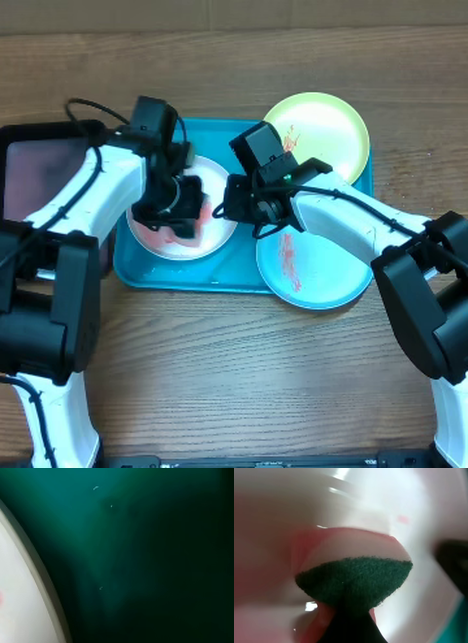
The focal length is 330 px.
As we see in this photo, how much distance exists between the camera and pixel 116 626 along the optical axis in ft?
0.31

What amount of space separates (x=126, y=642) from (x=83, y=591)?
1.9cm

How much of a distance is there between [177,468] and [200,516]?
0.043 feet

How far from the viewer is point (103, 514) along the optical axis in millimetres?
91

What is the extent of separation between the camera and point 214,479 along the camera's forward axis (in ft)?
0.27

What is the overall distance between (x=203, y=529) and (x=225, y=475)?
0.01m

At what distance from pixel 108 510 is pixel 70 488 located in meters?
0.01

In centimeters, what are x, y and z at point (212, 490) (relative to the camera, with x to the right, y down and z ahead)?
(2.3, -1.6, 8.4)

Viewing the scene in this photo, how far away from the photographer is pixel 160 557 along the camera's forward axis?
88 mm

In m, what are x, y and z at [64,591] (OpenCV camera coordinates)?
(-0.016, 0.011, 0.097)

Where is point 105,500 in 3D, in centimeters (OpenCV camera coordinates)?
(-0.3, -1.5, 9.0)

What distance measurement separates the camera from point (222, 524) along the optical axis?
0.275ft

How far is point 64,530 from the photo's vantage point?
3.71 inches

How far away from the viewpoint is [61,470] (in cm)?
9.3

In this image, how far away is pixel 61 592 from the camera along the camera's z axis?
3.83 inches

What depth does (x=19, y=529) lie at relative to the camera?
0.320 feet
